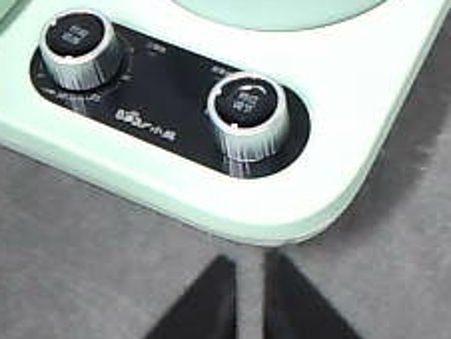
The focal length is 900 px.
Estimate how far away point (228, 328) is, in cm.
10.2
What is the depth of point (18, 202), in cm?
43.3
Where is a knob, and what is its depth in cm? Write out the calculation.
Location: (80, 50)
Edges: (64, 14), (97, 87)
Apparent span = √((97 − 64)² + (87 − 14)²) = 80 px
Actual span ≈ 3.6 cm
Depth = focal length × actual span / apparent span = 900 × 3.6 / 80 = 40.5 cm
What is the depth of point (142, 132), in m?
0.38
